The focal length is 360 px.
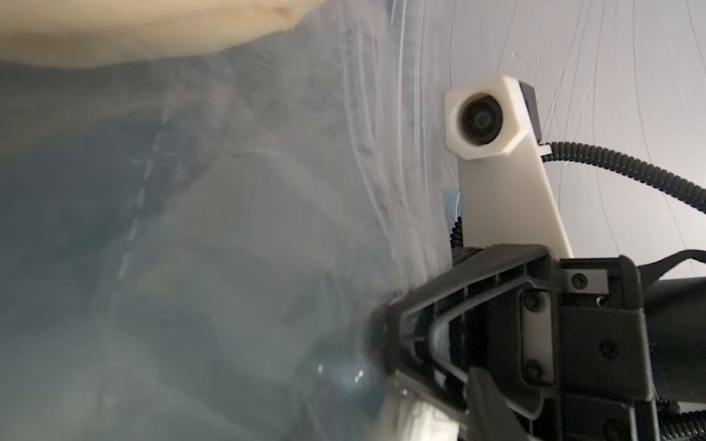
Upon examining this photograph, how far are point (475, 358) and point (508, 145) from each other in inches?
3.18

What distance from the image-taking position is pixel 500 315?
130 mm

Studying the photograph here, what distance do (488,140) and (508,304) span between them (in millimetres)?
64

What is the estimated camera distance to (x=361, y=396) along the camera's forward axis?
174 millimetres

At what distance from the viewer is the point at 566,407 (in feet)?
0.405

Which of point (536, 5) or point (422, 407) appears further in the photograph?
point (536, 5)

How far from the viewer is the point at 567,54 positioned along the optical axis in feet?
1.636

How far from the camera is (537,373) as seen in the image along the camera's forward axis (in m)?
0.125

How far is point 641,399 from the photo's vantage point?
0.115 m

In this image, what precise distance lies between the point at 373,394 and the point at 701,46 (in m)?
0.650

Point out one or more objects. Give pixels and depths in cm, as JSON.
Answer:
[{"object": "small white slider clip", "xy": [420, 426], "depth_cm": 10.3}]

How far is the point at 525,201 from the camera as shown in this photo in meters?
0.145

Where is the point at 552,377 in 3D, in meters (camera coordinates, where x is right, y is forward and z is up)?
(0.072, 0.123, -0.053)

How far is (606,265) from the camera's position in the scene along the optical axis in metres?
0.131

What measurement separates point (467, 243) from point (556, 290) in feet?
0.152

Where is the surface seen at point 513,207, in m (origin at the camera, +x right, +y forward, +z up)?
(0.071, 0.149, 0.005)

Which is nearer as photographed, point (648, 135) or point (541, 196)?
point (541, 196)

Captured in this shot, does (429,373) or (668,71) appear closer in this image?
(429,373)
